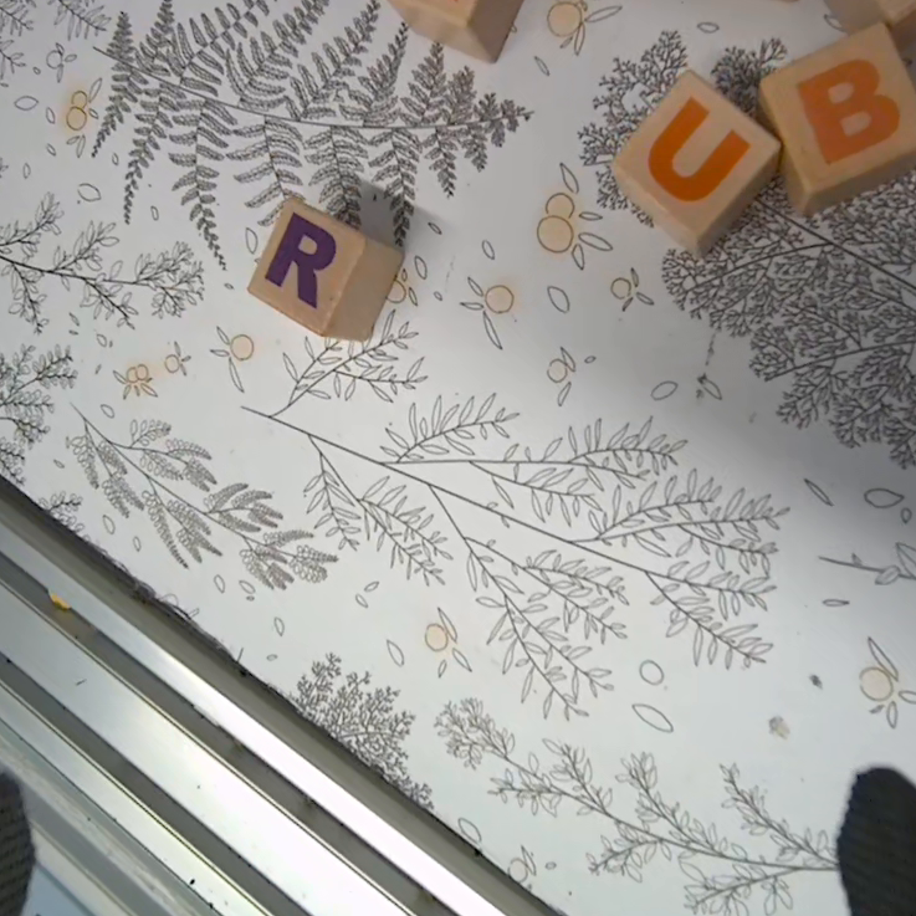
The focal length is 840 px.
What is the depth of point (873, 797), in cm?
9.4
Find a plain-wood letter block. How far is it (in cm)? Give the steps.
Position in the image: (699, 158)
Edges: (641, 122), (746, 205)
Apparent span = √((746 - 641)² + (205 - 122)²) = 134 px
Physical span ≈ 3.2 cm
Depth = focal length × physical span / apparent span = 840 × 3.2 / 134 = 20.1 cm
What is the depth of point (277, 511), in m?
0.27
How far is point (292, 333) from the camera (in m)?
0.27
